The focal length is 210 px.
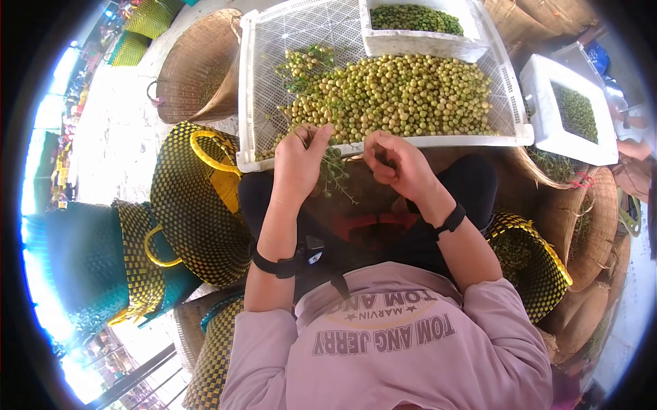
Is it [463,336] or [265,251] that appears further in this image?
[265,251]

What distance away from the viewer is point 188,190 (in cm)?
91.9

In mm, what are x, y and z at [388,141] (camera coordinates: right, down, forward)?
(59, -100, 276)

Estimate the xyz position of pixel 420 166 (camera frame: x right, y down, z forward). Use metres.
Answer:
(0.104, -0.064, 0.274)

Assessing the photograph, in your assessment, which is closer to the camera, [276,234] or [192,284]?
[276,234]

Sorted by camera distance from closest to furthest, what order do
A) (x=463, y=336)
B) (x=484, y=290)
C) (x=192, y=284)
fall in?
(x=463, y=336) < (x=484, y=290) < (x=192, y=284)

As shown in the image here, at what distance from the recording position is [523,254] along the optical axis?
2.648 ft

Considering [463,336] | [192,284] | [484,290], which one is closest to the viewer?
[463,336]

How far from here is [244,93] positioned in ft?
1.603

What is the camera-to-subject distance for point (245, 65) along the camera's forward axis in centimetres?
48.3

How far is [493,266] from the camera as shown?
0.285m

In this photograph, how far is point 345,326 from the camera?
222 millimetres

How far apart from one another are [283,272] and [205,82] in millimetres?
1273

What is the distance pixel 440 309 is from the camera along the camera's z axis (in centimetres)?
21.8

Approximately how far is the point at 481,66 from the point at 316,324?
745 mm

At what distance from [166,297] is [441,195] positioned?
1.126 meters

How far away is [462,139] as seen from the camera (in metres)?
0.433

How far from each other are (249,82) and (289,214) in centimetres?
50.7

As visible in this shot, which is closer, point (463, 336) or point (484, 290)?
point (463, 336)

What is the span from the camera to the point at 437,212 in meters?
0.299

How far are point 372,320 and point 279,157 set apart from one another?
0.236m

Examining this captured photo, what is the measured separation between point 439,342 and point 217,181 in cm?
127.1

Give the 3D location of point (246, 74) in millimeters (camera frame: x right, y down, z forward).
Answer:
(-302, -422, 483)
